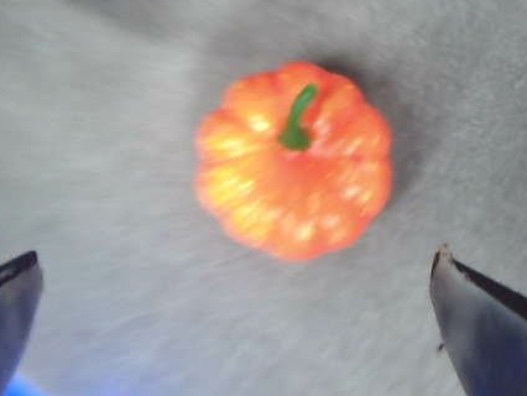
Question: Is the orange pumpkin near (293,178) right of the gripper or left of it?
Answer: Right

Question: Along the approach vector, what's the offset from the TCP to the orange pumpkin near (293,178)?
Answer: Roughly 87 millimetres

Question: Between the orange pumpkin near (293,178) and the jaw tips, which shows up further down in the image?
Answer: The jaw tips

